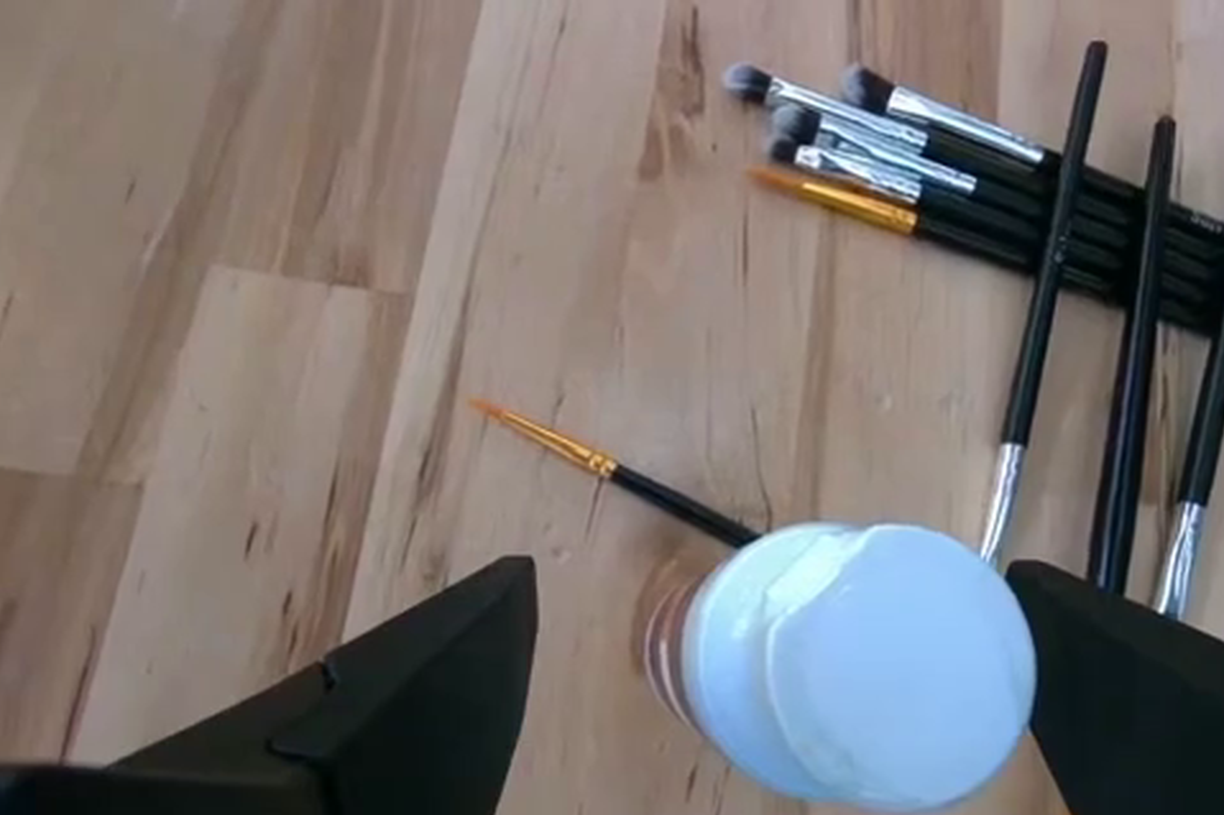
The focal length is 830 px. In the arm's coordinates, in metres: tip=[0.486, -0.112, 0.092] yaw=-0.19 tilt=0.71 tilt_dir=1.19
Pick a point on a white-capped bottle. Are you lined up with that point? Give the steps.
White-capped bottle: pixel (857, 657)
Where the gripper would land if lowered vertically: (771, 611)
Offset right in the image ~ 0.000 m
Offset up in the image ~ -0.010 m
Image right, in the arm's axes = (cos(yaw), sin(yaw)) = (cos(-0.19), sin(-0.19)) = (0.982, -0.189)
Image up, in the arm's axes = (-sin(yaw), cos(yaw)) = (0.189, 0.982)
Move = offset right * image right + offset up * image up = 0.000 * (0.982, -0.189) + (-0.010) * (0.189, 0.982) = (-0.002, -0.010) m
New position = tip + move = (0.486, -0.112) + (-0.002, -0.010) = (0.484, -0.122) m
Length of the move = sqrt((-0.002)**2 + (-0.010)**2) = 0.010 m
Lined up (within 0.02 m)? 0.010 < 0.02, so yes
